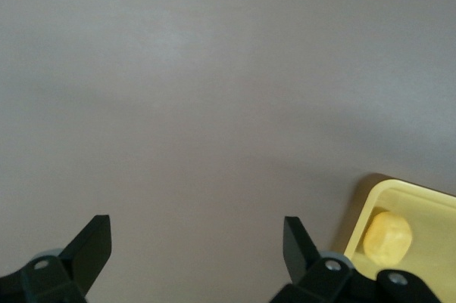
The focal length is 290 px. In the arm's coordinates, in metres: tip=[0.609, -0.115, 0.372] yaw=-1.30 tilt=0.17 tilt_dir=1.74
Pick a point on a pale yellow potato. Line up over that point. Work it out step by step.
Pale yellow potato: pixel (388, 240)
Where the gripper would land: (246, 145)
Error right in the picture ≈ 0.229 m
Error up in the picture ≈ -0.149 m
Picture right, in the arm's axes = (cos(yaw), sin(yaw)) = (cos(-1.30), sin(-1.30)) = (0.267, -0.964)
Picture up, in the arm's axes = (-sin(yaw), cos(yaw)) = (0.964, 0.267)
Move = error right × picture right + error up × picture up = 0.229 × (0.267, -0.964) + (-0.149) × (0.964, 0.267) = (-0.082, -0.261) m
Goal = tip + move = (0.609, -0.115) + (-0.082, -0.261) = (0.527, -0.376) m
Length of the move = √((-0.082)² + (-0.261)²) = 0.274 m
Lined up already (within 0.02 m)? 0.274 ≥ 0.02, so no
